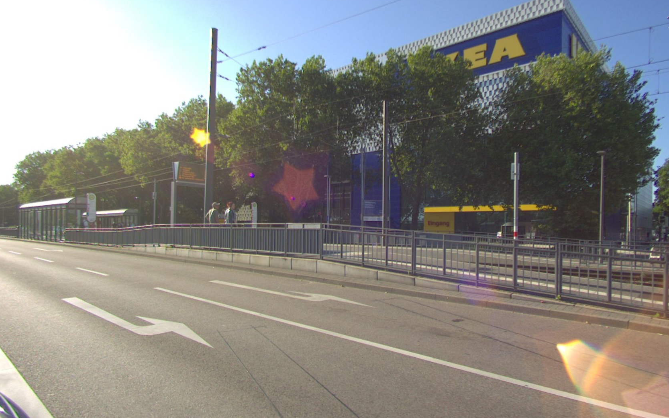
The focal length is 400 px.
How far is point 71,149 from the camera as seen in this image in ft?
252

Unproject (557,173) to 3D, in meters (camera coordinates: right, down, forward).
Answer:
(16.99, -2.61, 30.70)

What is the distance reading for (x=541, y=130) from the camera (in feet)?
120

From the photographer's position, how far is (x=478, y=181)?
40.8m

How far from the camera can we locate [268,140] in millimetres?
41757

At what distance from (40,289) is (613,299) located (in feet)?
37.5

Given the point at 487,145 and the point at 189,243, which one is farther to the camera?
the point at 487,145

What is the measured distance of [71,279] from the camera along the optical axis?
10.9 m

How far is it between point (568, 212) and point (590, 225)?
2568 mm

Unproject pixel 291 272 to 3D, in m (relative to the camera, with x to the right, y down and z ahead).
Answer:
(-1.16, 1.68, 10.80)

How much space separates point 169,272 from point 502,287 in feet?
31.6

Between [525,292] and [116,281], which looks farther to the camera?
[116,281]

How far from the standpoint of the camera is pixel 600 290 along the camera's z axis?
25.5ft

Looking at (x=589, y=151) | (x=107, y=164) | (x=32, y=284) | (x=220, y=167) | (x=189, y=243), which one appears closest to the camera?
(x=32, y=284)

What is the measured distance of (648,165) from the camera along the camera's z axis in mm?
29916

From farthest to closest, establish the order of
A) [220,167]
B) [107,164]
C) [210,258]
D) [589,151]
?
1. [107,164]
2. [220,167]
3. [589,151]
4. [210,258]

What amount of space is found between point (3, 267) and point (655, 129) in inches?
1665

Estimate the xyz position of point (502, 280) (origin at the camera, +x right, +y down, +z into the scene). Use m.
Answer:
(3.58, 1.49, 8.50)

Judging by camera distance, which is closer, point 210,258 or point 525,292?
point 525,292

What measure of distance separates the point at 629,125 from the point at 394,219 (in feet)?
132

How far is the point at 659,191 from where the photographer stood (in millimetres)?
44159

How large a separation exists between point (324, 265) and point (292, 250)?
1420 millimetres

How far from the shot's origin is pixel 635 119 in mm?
29619
